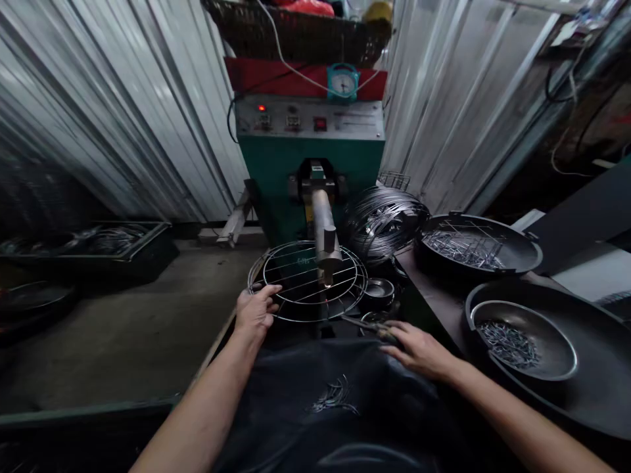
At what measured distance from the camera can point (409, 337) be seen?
1.021ft

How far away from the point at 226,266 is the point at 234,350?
119.5 cm

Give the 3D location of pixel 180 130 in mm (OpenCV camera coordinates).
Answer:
(-586, -625, 1046)

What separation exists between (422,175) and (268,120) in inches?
44.31

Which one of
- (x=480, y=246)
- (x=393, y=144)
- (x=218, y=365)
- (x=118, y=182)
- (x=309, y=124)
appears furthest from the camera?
(x=118, y=182)

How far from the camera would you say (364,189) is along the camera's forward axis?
0.592m

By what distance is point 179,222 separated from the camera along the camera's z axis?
1.529 m

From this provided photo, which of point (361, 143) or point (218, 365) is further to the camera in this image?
point (361, 143)

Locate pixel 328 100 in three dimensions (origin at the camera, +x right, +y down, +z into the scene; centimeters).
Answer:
(3.4, -42.6, 50.5)

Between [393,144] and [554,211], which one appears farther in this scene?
[554,211]

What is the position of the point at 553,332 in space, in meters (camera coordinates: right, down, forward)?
(0.612, 0.331, 0.445)

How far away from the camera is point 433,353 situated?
11.27 inches

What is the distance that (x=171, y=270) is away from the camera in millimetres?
1477

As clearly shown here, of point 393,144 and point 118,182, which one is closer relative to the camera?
point 393,144

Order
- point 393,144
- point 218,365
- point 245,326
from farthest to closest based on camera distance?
point 393,144 > point 245,326 > point 218,365

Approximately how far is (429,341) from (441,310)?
1.083ft

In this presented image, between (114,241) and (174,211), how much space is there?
0.348m

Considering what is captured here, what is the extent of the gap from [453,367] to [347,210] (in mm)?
507

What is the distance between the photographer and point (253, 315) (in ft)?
1.155

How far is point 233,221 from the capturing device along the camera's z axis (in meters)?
0.519

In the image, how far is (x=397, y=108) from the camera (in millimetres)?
953

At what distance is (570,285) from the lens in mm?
1304

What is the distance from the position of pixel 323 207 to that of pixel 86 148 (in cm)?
130.9
